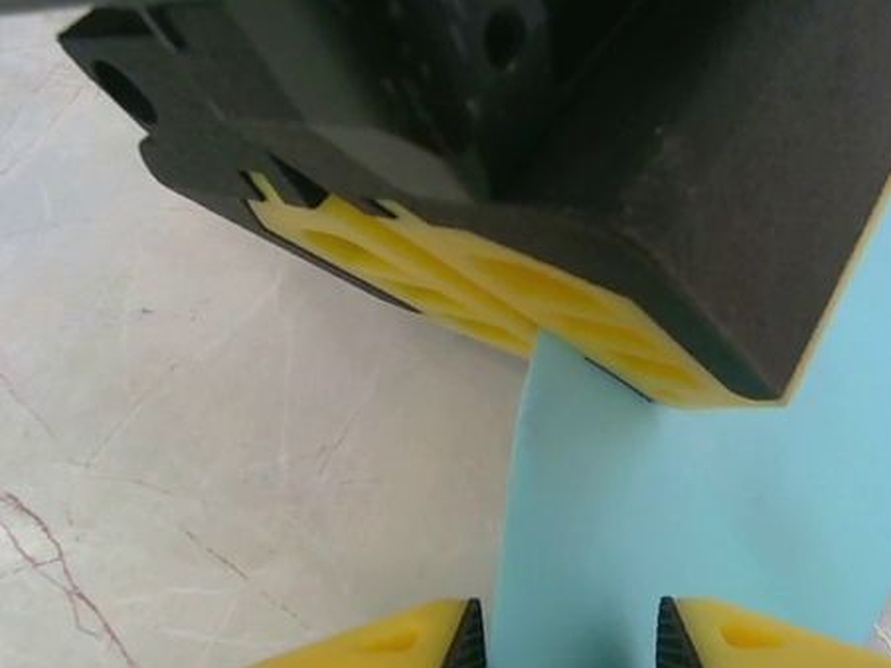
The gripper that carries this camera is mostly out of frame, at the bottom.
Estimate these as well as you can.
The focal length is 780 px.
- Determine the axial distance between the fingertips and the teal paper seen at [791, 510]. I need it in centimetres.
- That'd be 3.8 cm.
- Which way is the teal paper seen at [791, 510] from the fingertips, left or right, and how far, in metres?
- It comes to 0.038 m to the right.
